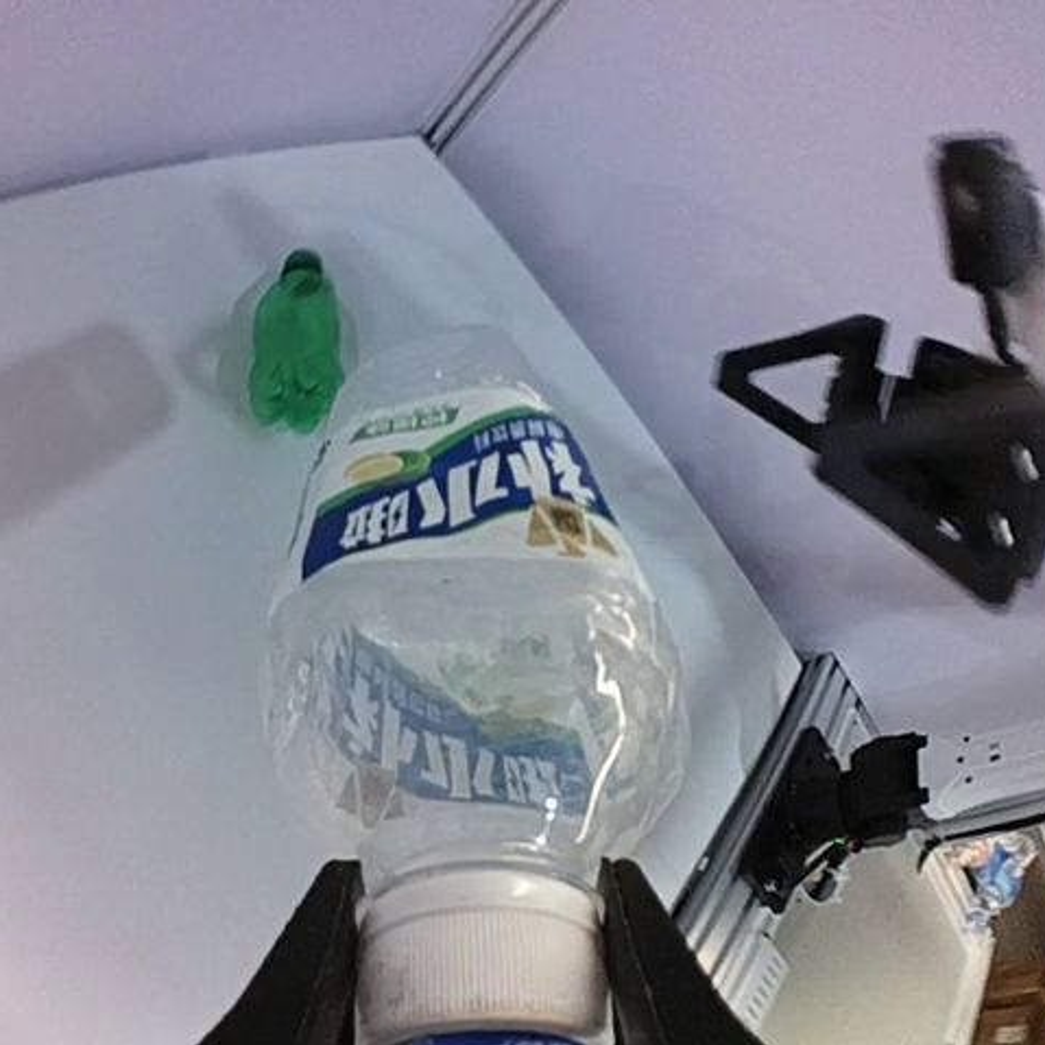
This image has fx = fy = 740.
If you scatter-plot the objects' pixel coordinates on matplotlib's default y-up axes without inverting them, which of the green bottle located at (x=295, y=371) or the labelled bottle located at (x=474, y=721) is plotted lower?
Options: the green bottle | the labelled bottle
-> the green bottle
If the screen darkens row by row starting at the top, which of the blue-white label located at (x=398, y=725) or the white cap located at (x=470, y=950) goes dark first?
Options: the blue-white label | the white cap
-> the blue-white label
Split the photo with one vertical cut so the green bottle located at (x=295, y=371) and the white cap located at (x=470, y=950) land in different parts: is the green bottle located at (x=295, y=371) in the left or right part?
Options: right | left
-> left
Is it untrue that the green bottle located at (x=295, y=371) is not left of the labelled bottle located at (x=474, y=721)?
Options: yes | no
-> yes
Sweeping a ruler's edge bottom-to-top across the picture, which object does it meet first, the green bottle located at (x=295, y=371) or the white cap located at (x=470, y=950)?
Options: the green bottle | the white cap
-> the white cap
